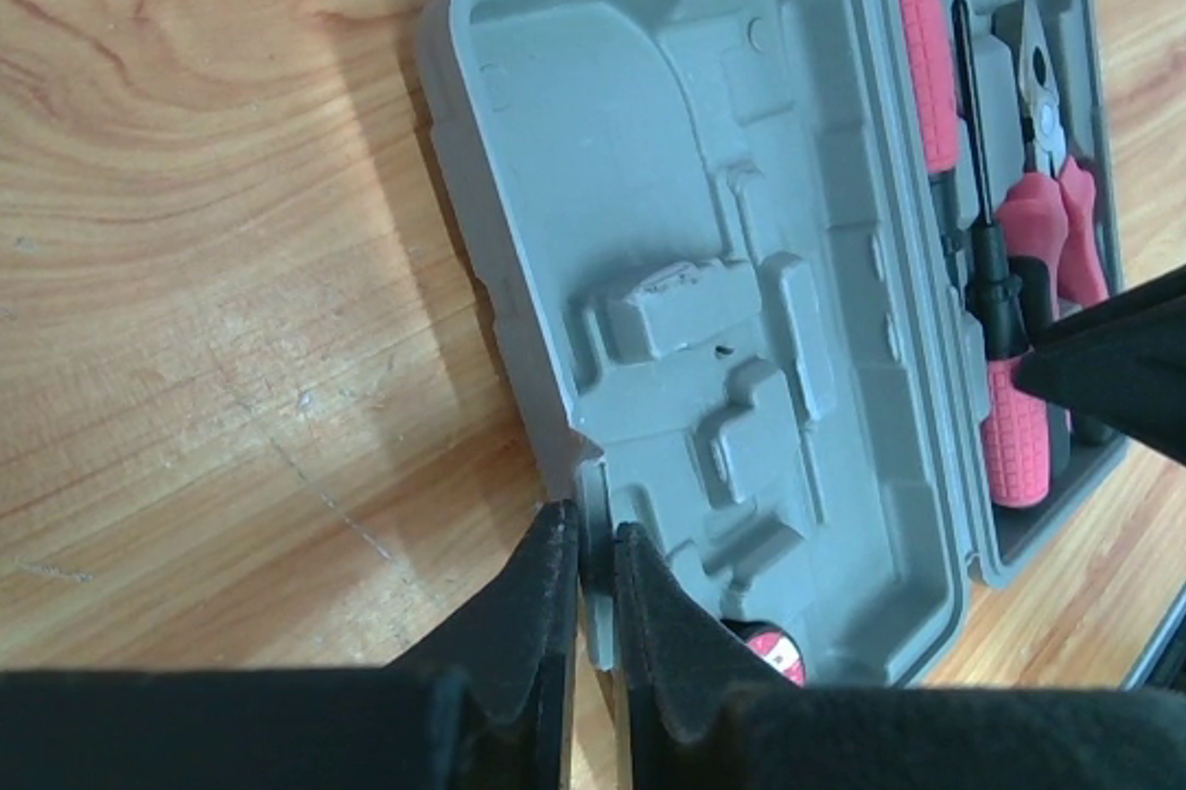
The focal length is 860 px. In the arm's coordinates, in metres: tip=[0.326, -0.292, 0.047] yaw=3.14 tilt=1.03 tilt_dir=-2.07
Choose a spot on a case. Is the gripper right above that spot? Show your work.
Case: at (677, 112)
Spot straight below the gripper: (488, 510)
Gap right in the image ≈ 0.042 m
Gap up in the image ≈ 0.089 m
Image right, in the arm's axes = (cos(yaw), sin(yaw)) = (cos(3.14), sin(3.14)) = (-1.000, 0.002)
Image up, in the arm's axes = (-sin(yaw), cos(yaw)) = (-0.002, -1.000)
Move = gap right * image right + gap up * image up = 0.042 * (-1.000, 0.002) + 0.089 * (-0.002, -1.000) = (-0.042, -0.089) m
Goal = tip + move = (0.326, -0.292) + (-0.042, -0.089) = (0.284, -0.381) m
Distance to move = sqrt((-0.042)^2 + (-0.089)^2) = 0.098 m
Lined up (within 0.02 m)? 0.098 >= 0.02, so no
